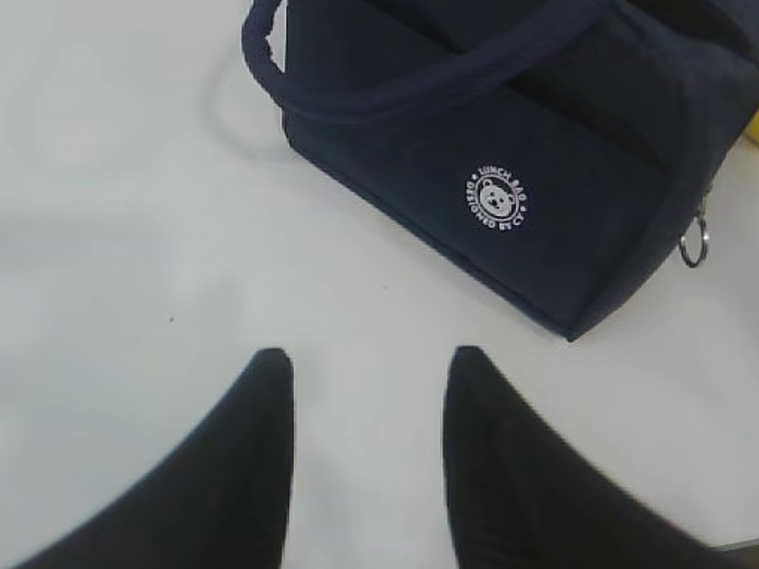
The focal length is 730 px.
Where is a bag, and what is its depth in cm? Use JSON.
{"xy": [525, 52], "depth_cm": 30.2}
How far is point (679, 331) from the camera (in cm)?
42.1
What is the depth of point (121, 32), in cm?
55.8
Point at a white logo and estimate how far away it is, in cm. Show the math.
Pixel: (495, 194)
Edges: (472, 174), (521, 222)
Apparent size = sqrt((521 - 472)^2 + (222 - 174)^2) = 69 px
True size: about 3.6 cm
Depth = focal length * true size / apparent size = 730 * 3.6 / 69 = 38.1 cm
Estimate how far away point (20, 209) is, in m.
0.46
